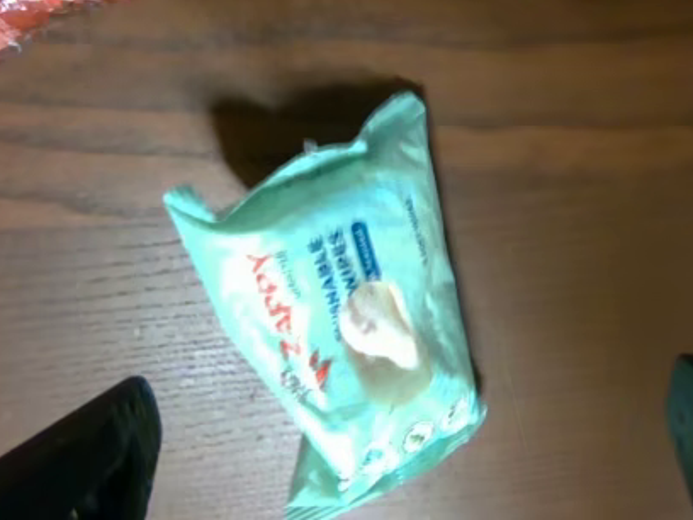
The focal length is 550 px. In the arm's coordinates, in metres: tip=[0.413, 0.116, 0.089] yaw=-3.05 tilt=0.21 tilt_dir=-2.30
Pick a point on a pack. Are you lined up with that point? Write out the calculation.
Pack: at (335, 325)
Going straight down, the gripper lands at: (365, 283)
Offset right in the image ≈ -0.008 m
Offset up in the image ≈ -0.010 m
Image right, in the arm's axes = (cos(yaw), sin(yaw)) = (cos(-3.05), sin(-3.05)) = (-0.996, -0.091)
Image up, in the arm's axes = (-sin(yaw), cos(yaw)) = (0.091, -0.996)
Move = offset right × image right + offset up × image up = -0.008 × (-0.996, -0.091) + (-0.010) × (0.091, -0.996) = (0.007, 0.011) m
Goal = tip + move = (0.413, 0.116) + (0.007, 0.011) = (0.420, 0.127) m
Distance to move = √(0.007² + 0.011²) = 0.013 m
Lined up (within 0.02 m)? 0.013 < 0.02, so yes
